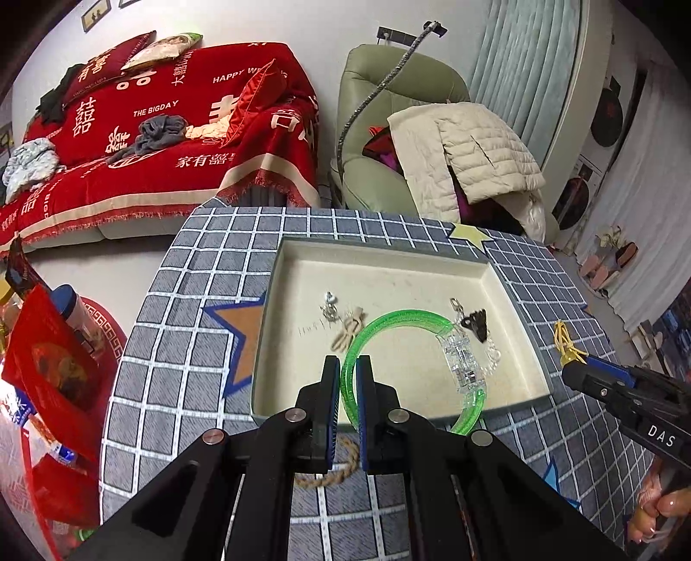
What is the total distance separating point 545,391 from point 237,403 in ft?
0.998

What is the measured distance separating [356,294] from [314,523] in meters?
0.236

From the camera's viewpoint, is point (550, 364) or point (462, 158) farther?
point (462, 158)

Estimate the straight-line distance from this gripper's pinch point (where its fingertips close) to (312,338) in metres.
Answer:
0.126

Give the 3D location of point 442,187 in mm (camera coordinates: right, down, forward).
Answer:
(247, -285, 635)

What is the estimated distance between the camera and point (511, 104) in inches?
37.55

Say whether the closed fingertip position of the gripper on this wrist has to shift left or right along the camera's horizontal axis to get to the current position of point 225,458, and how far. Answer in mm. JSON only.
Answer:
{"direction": "left", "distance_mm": 35}

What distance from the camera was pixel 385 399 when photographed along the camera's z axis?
92mm

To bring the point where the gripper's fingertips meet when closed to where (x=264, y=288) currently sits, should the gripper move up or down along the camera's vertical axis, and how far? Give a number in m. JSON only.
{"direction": "up", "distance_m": 0.042}

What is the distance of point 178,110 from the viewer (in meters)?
0.937

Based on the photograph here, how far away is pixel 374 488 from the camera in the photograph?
16.6 cm

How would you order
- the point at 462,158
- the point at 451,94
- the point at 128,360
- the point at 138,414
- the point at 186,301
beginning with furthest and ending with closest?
the point at 451,94 > the point at 462,158 > the point at 186,301 > the point at 128,360 > the point at 138,414

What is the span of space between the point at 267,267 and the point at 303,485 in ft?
0.791

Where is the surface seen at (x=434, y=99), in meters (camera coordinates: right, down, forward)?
(0.423, -0.968, 1.009)

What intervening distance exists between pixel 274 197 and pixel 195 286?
2.413 feet

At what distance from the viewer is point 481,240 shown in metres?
0.455

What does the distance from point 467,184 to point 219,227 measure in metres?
0.593

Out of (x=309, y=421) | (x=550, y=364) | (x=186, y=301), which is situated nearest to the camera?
(x=309, y=421)

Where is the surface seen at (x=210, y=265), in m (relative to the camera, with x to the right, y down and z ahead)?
(-0.171, -0.037, 0.297)

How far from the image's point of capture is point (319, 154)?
1462mm

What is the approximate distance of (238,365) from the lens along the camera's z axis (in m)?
0.220

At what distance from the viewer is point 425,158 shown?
2.154 ft

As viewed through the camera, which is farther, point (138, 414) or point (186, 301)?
point (186, 301)

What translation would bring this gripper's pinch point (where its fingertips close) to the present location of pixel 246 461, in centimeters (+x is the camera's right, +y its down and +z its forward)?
(-3.0, 1.5, -6.6)

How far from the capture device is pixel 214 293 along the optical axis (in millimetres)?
269

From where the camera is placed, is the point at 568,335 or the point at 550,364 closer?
the point at 550,364

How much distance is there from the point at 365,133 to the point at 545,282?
89.1cm
